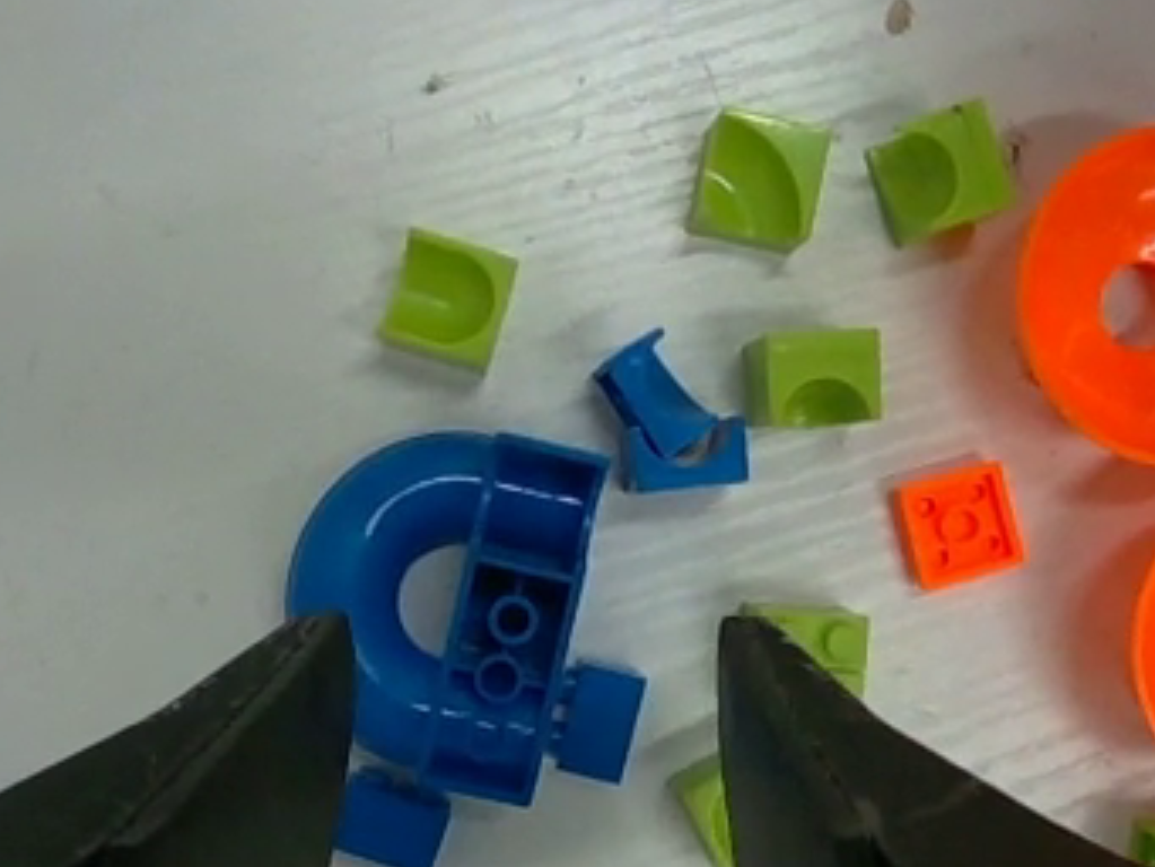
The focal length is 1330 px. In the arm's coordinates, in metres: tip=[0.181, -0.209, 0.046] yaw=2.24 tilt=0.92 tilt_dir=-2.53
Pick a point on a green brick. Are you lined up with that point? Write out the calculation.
Green brick: pixel (455, 286)
Going straight down, the gripper lands at: (546, 627)
Gap right in the picture ≈ -0.011 m
Gap up in the picture ≈ 0.047 m
Picture right, in the arm's axes = (cos(yaw), sin(yaw)) = (cos(2.24), sin(2.24)) = (-0.620, 0.784)
Picture up, in the arm's axes = (-sin(yaw), cos(yaw)) = (-0.784, -0.620)
Move = gap right × picture right + gap up × picture up = -0.011 × (-0.620, 0.784) + 0.047 × (-0.784, -0.620) = (-0.030, -0.038) m
Goal = tip + move = (0.181, -0.209) + (-0.030, -0.038) = (0.151, -0.247) m
Length of the move = √((-0.030)² + (-0.038)²) = 0.048 m
Lined up (within 0.02 m)? 0.048 ≥ 0.02, so no
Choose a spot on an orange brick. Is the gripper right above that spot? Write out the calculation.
Orange brick: pixel (953, 516)
Going straight down, the gripper lands at: (546, 627)
Gap right in the picture ≈ 0.061 m
Gap up in the picture ≈ 0.014 m
Picture right, in the arm's axes = (cos(yaw), sin(yaw)) = (cos(2.24), sin(2.24)) = (-0.620, 0.784)
Picture up, in the arm's axes = (-sin(yaw), cos(yaw)) = (-0.784, -0.620)
Move = gap right × picture right + gap up × picture up = 0.061 × (-0.620, 0.784) + 0.014 × (-0.784, -0.620) = (-0.049, 0.039) m
Goal = tip + move = (0.181, -0.209) + (-0.049, 0.039) = (0.132, -0.170) m
Length of the move = √((-0.049)² + 0.039²) = 0.063 m
Lined up (within 0.02 m)? 0.063 ≥ 0.02, so no
